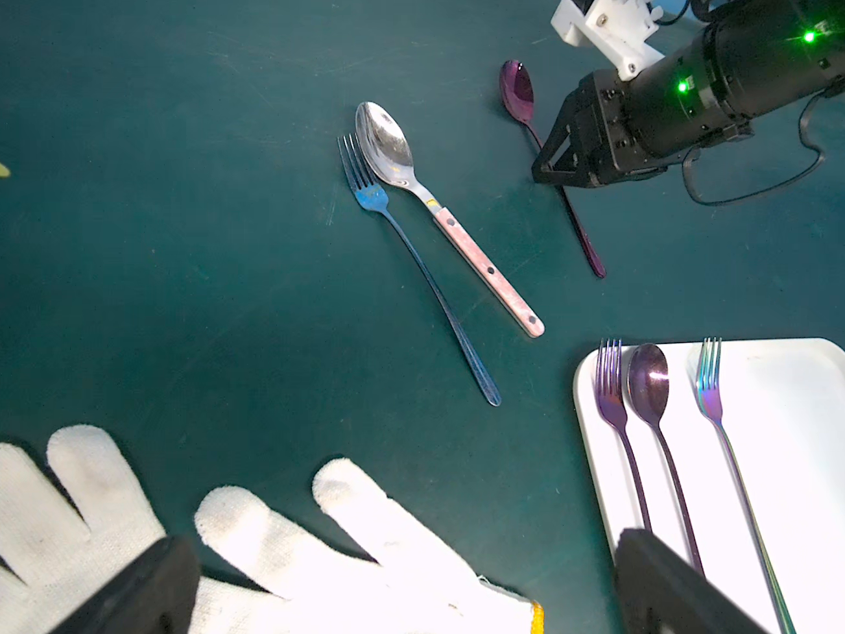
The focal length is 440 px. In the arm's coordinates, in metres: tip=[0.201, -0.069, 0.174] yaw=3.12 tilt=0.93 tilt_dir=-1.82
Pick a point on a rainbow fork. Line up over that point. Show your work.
Rainbow fork: pixel (711, 389)
Spot straight below the gripper: (320, 511)
Gap right in the image ≈ 0.297 m
Gap up in the image ≈ 0.077 m
Image right, in the arm's axes = (cos(yaw), sin(yaw)) = (cos(3.12), sin(3.12)) = (-1.000, 0.022)
Image up, in the arm's axes = (-sin(yaw), cos(yaw)) = (-0.022, -1.000)
Move = gap right × image right + gap up × image up = 0.297 × (-1.000, 0.022) + 0.077 × (-0.022, -1.000) = (-0.299, -0.070) m
Goal = tip + move = (0.201, -0.069) + (-0.299, -0.070) = (-0.098, -0.139) m
Length of the move = √((-0.299)² + (-0.070)²) = 0.307 m
Lined up before the move (within 0.02 m)? 0.307 ≥ 0.02, so no
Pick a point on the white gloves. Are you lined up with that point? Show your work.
White gloves: pixel (61, 511)
Spot straight below the gripper: (320, 511)
Gap right in the image ≈ -0.122 m
Gap up in the image ≈ 0.001 m
Image right, in the arm's axes = (cos(yaw), sin(yaw)) = (cos(3.12), sin(3.12)) = (-1.000, 0.022)
Image up, in the arm's axes = (-sin(yaw), cos(yaw)) = (-0.022, -1.000)
Move = gap right × image right + gap up × image up = -0.122 × (-1.000, 0.022) + 0.001 × (-0.022, -1.000) = (0.122, -0.004) m
Goal = tip + move = (0.201, -0.069) + (0.122, -0.004) = (0.323, -0.073) m
Length of the move = √(0.122² + (-0.004)²) = 0.122 m
Lined up (within 0.02 m)? 0.122 ≥ 0.02, so no
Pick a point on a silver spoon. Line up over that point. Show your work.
Silver spoon: pixel (384, 146)
Spot straight below the gripper: (320, 511)
Gap right in the image ≈ 0.027 m
Gap up in the image ≈ 0.231 m
Image right, in the arm's axes = (cos(yaw), sin(yaw)) = (cos(3.12), sin(3.12)) = (-1.000, 0.022)
Image up, in the arm's axes = (-sin(yaw), cos(yaw)) = (-0.022, -1.000)
Move = gap right × image right + gap up × image up = 0.027 × (-1.000, 0.022) + 0.231 × (-0.022, -1.000) = (-0.032, -0.230) m
Goal = tip + move = (0.201, -0.069) + (-0.032, -0.230) = (0.169, -0.299) m
Length of the move = √((-0.032)² + (-0.230)²) = 0.232 m
Lined up before the move (within 0.02 m)? 0.232 ≥ 0.02, so no
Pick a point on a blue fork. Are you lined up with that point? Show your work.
Blue fork: pixel (364, 186)
Spot straight below the gripper: (320, 511)
Gap right in the image ≈ 0.016 m
Gap up in the image ≈ 0.203 m
Image right, in the arm's axes = (cos(yaw), sin(yaw)) = (cos(3.12), sin(3.12)) = (-1.000, 0.022)
Image up, in the arm's axes = (-sin(yaw), cos(yaw)) = (-0.022, -1.000)
Move = gap right × image right + gap up × image up = 0.016 × (-1.000, 0.022) + 0.203 × (-0.022, -1.000) = (-0.020, -0.203) m
Goal = tip + move = (0.201, -0.069) + (-0.020, -0.203) = (0.181, -0.272) m
Length of the move = √((-0.020)² + (-0.203)²) = 0.204 m
Lined up (within 0.02 m)? 0.204 ≥ 0.02, so no
